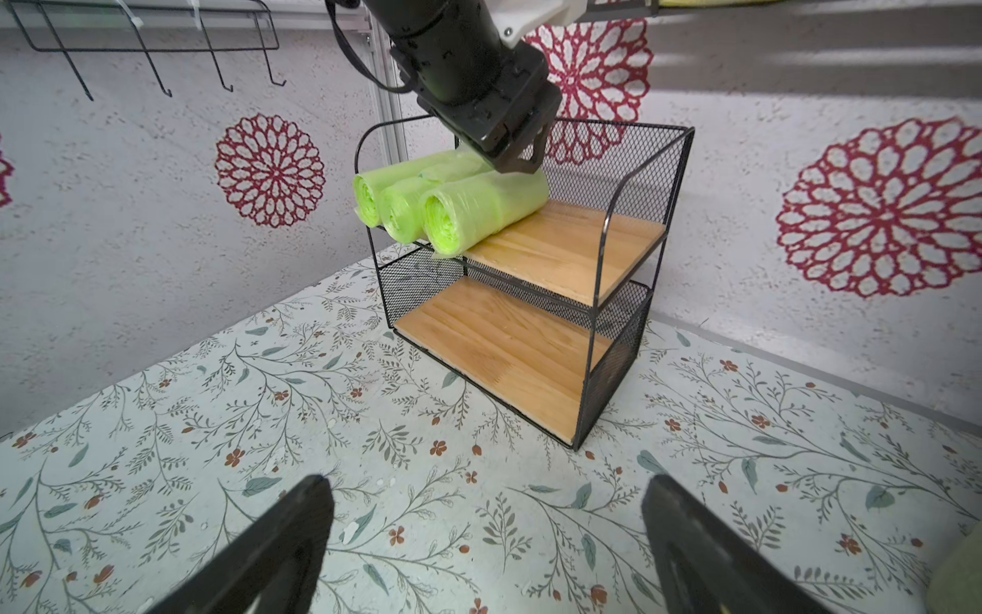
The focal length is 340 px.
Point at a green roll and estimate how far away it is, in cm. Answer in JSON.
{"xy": [475, 205], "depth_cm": 30.2}
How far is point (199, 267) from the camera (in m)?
0.55
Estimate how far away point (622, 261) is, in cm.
29.3
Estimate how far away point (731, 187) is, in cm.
42.5
